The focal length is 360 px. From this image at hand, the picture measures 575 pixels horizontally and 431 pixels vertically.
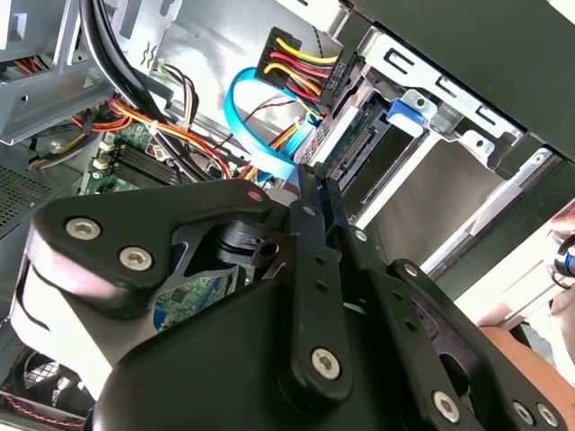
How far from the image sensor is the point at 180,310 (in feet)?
1.42

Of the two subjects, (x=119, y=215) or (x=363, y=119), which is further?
(x=363, y=119)

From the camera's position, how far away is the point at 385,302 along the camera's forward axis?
0.09 m

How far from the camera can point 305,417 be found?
6.1 cm

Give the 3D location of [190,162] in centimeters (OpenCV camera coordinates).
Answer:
(-7.2, -3.9, 26.6)

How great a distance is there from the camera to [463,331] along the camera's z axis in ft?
0.32

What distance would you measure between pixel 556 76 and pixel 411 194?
0.15m

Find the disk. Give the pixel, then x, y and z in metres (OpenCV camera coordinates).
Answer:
(355, 148), at (0.034, -0.032, 0.177)

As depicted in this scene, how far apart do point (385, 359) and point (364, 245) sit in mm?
48

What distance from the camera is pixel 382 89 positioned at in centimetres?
16.5

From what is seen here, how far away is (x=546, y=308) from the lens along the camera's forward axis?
619mm

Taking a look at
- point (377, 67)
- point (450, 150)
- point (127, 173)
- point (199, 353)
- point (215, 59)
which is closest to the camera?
point (199, 353)

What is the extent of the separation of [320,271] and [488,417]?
50mm

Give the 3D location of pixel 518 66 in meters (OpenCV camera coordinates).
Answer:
(0.088, -0.056, 0.134)

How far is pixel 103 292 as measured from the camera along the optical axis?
67mm

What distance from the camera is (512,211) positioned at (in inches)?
6.52

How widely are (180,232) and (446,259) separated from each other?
0.492 feet

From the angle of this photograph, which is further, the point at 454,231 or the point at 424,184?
the point at 424,184
